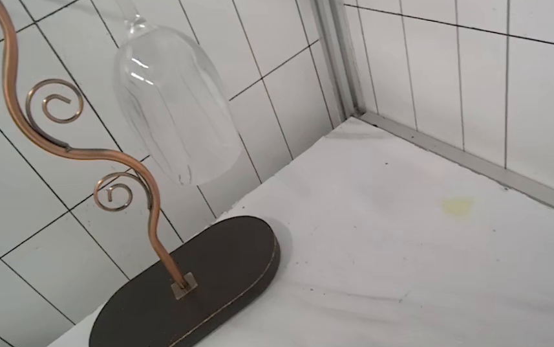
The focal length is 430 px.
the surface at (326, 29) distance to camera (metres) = 0.603
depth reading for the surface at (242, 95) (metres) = 0.587
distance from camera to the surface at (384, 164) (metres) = 0.548
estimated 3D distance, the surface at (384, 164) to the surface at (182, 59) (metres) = 0.322
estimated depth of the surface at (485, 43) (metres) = 0.418
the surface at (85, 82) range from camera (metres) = 0.491
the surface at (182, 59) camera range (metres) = 0.303
